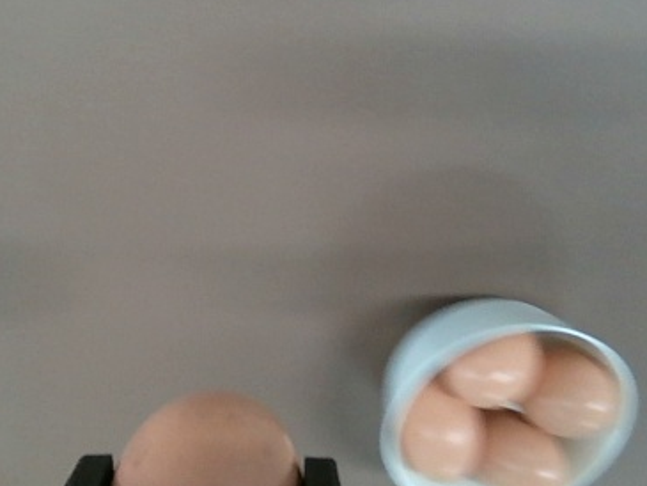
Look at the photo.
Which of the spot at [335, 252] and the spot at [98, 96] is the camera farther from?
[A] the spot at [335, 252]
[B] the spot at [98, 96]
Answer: A
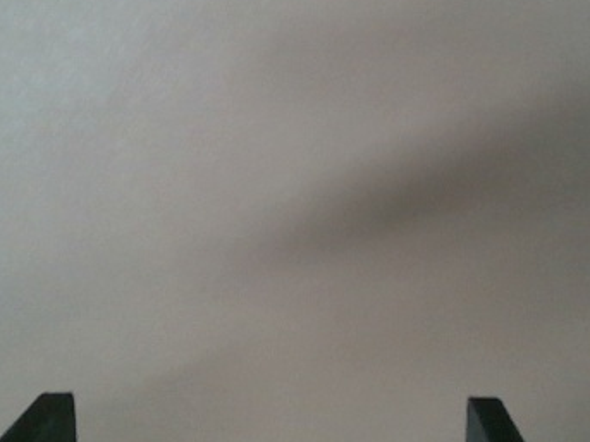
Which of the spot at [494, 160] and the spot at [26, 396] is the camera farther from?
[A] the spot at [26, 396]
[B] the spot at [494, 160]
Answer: A
